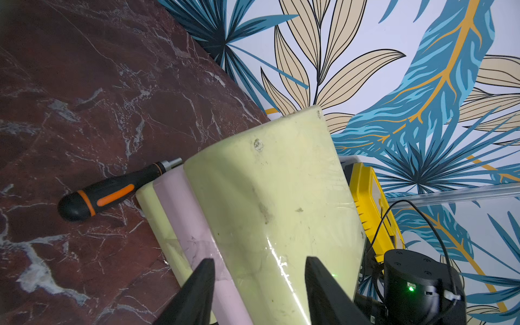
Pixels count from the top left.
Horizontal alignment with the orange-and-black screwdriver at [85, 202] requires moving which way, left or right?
left
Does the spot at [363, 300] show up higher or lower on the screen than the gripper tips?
lower
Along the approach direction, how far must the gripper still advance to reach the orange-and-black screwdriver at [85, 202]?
102 mm
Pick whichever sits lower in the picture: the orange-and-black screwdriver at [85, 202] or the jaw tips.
the jaw tips
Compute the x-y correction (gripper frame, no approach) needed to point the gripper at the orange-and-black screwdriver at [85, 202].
left: 197 mm, down: 43 mm
